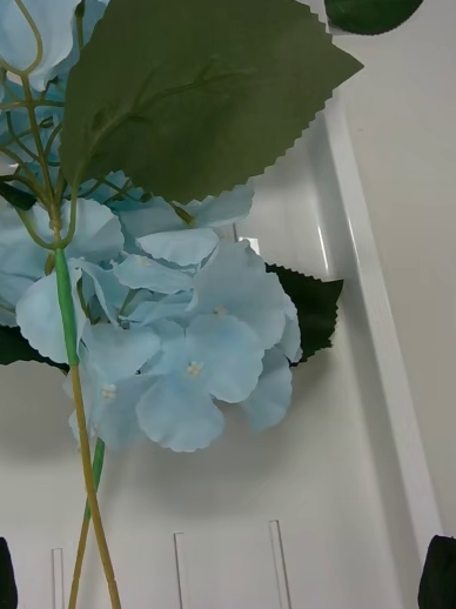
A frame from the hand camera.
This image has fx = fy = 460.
- Based on this photo, what's the distance between the spot at column 341, row 169 and the spot at column 28, row 480 (cm)?
- 23.1 cm
- Give me the difference in range between the spot at column 341, row 169 and the spot at column 127, row 401, the first being farther. In cm, please.
- 8.0 cm
- Say which is nearer to the lens: the spot at column 47, row 93 or the spot at column 449, row 85.
- the spot at column 47, row 93
